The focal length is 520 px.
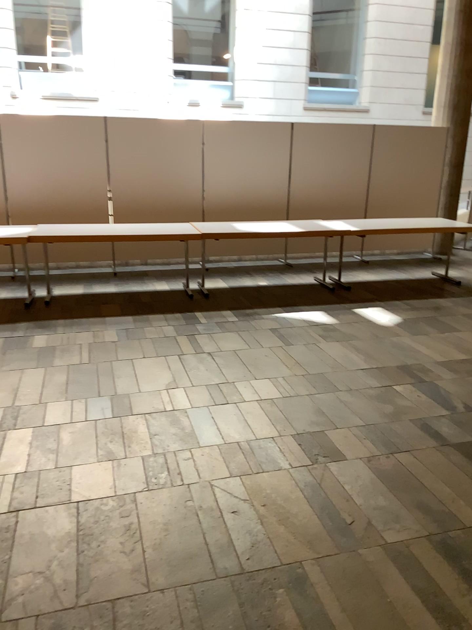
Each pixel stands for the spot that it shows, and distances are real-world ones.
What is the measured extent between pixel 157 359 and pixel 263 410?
1102 mm

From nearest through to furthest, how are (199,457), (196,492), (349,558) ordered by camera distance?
1. (349,558)
2. (196,492)
3. (199,457)

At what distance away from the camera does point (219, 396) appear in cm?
342

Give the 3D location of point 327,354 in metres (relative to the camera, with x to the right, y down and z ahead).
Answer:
(0.73, 0.37, 4.14)

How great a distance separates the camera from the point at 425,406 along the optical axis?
333 cm

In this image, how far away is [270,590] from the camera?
6.22 feet

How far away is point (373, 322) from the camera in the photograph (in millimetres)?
4922

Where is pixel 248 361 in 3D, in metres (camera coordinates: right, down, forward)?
(0.10, 0.41, 3.97)

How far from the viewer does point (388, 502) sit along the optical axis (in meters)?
2.39

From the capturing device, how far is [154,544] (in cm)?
212

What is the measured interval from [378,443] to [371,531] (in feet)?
2.44

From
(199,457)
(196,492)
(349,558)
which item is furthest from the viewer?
(199,457)

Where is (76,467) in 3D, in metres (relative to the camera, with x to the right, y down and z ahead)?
(-0.79, 0.80, 2.61)

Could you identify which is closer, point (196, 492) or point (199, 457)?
point (196, 492)

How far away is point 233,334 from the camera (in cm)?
455

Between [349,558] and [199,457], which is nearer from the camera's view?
[349,558]

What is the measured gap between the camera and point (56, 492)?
7.97 feet

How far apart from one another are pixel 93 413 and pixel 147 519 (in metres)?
1.05

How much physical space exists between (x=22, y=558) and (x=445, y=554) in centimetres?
167

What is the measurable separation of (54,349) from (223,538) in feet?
8.22

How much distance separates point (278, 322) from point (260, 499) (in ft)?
8.62

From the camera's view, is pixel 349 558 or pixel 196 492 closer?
pixel 349 558

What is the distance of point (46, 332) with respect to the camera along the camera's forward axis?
4531 mm
